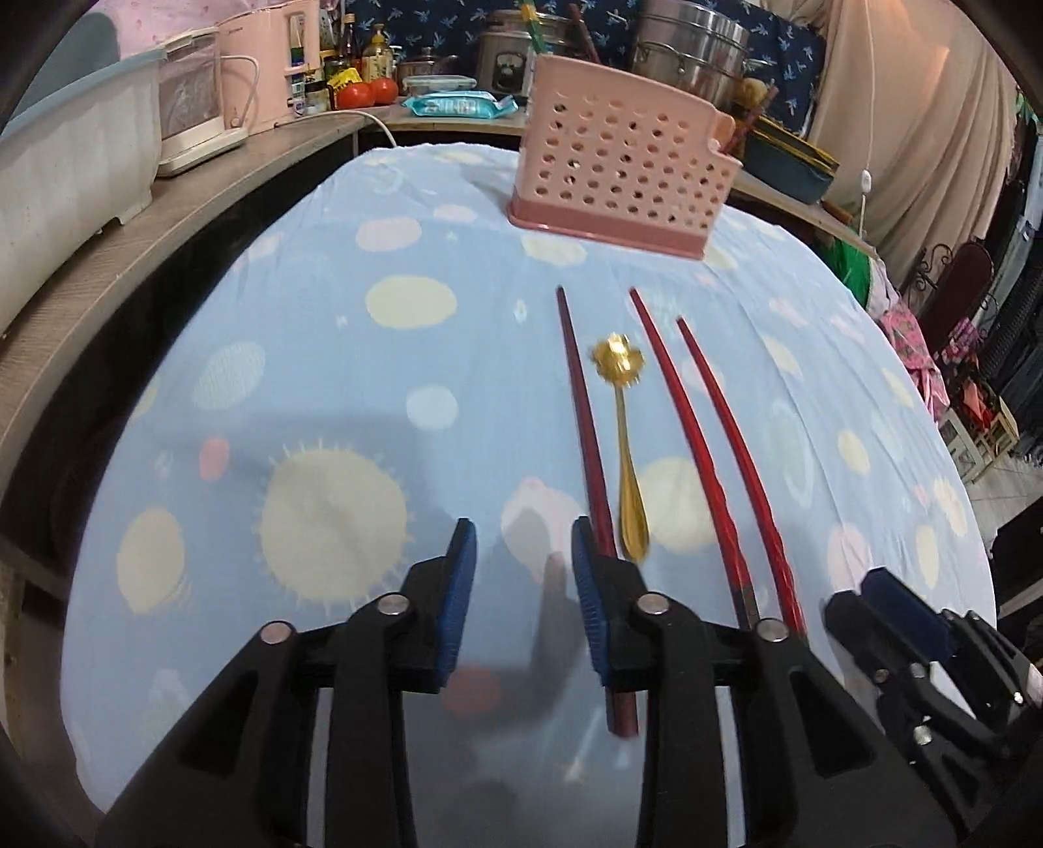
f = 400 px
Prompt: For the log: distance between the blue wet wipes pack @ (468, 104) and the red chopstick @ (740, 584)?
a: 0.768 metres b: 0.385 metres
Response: a: 0.768 metres

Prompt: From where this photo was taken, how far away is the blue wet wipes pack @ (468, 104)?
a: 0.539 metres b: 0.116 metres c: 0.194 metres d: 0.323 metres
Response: a: 0.539 metres

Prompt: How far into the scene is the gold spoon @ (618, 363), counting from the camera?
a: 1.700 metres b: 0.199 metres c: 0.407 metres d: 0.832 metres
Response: b: 0.199 metres

